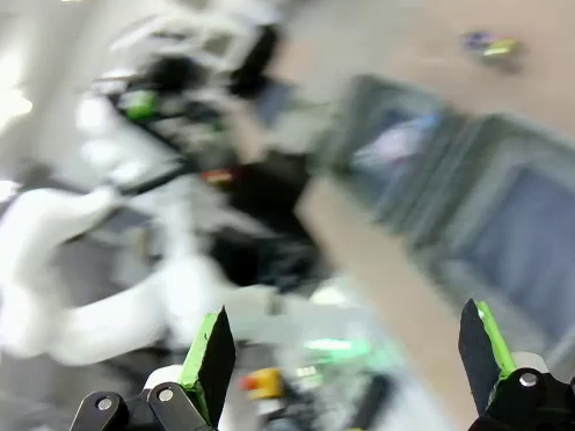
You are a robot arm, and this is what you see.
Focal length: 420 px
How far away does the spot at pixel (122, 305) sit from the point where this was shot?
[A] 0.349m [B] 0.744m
B
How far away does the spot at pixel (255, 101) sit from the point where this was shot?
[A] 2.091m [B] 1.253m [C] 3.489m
A
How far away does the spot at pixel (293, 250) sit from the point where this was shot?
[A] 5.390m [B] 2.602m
B
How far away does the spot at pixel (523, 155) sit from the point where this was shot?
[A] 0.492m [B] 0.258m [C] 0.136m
A
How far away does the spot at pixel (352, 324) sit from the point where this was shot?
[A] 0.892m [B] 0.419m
A
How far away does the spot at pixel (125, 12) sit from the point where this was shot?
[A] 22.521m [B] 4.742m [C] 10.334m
B
